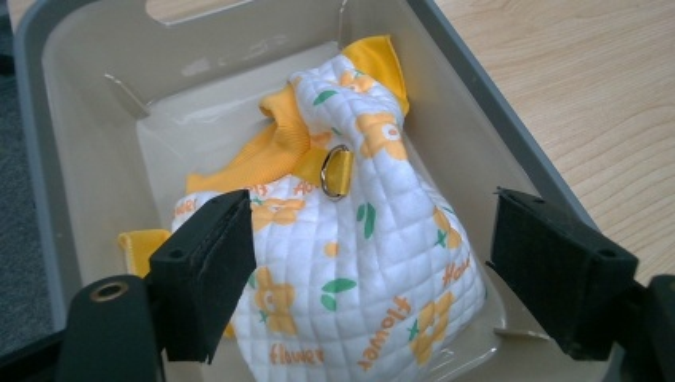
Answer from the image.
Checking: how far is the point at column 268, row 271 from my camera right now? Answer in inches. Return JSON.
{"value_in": 5.8}
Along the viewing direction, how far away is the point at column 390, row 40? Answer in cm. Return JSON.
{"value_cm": 21.2}
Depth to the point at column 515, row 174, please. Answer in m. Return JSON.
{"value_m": 0.157}
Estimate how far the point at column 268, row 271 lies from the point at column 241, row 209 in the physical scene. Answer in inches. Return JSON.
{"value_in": 2.6}
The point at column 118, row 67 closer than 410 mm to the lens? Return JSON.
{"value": true}
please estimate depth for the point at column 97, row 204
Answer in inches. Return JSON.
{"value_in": 6.3}
